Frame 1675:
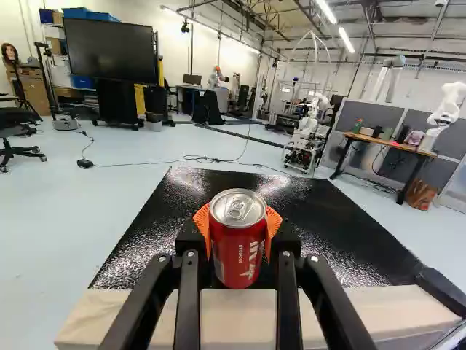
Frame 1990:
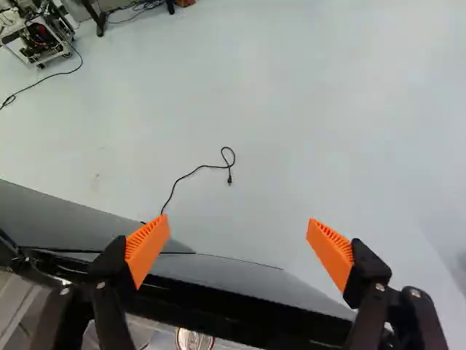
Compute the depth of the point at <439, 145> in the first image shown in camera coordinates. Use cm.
237
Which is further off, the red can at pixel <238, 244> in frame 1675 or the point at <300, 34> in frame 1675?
point at <300, 34> in frame 1675
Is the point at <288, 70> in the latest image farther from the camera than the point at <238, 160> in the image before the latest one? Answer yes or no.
no
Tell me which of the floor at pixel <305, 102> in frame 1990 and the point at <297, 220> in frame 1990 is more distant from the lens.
floor at pixel <305, 102> in frame 1990
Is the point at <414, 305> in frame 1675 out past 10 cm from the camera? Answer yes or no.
yes
